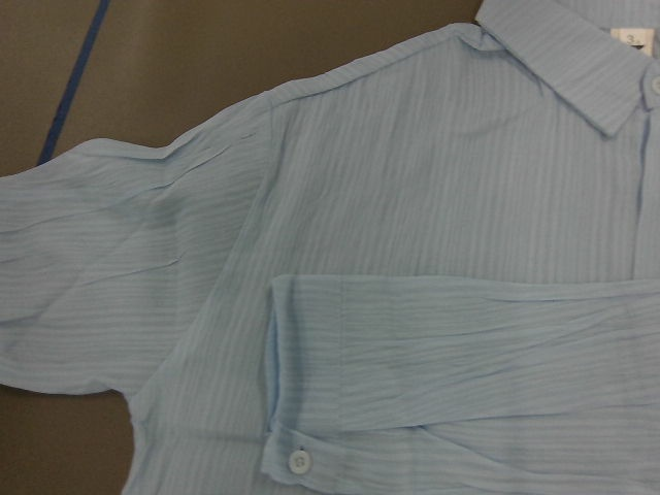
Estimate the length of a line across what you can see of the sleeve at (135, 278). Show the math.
Actual size ≈ 17.2 cm
Edges: (135, 144), (135, 392)
Apparent size = 392 − 144 = 248 px
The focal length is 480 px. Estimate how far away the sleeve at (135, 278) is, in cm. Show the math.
Depth = focal length × actual size / apparent size = 480 × 17.2 / 248 = 33.3 cm
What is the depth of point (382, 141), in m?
0.32
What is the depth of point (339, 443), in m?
0.27
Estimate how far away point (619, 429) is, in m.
0.25
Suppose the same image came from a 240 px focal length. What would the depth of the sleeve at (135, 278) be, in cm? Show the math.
Depth = focal length × actual size / apparent size = 240 × 17.2 / 248 = 16.6 cm
